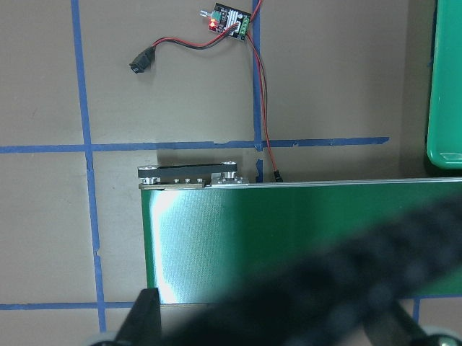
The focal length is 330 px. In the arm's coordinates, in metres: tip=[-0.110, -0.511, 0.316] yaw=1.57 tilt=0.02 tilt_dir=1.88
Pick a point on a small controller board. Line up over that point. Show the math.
Small controller board: at (224, 17)
Spot straight below the gripper: (240, 199)
Offset right in the picture ≈ -0.015 m
Offset up in the picture ≈ 0.234 m
Picture right, in the arm's axes = (cos(yaw), sin(yaw)) = (cos(1.57), sin(1.57)) = (0.001, 1.000)
Picture up, in the arm's axes = (-sin(yaw), cos(yaw)) = (-1.000, 0.001)
Move = offset right × picture right + offset up × picture up = -0.015 × (0.001, 1.000) + 0.234 × (-1.000, 0.001) = (-0.234, -0.015) m
New position = tip + move = (-0.110, -0.511) + (-0.234, -0.015) = (-0.344, -0.526) m
Distance to move = √((-0.234)² + (-0.015)²) = 0.234 m
Lined up already (within 0.02 m)? 0.234 ≥ 0.02, so no
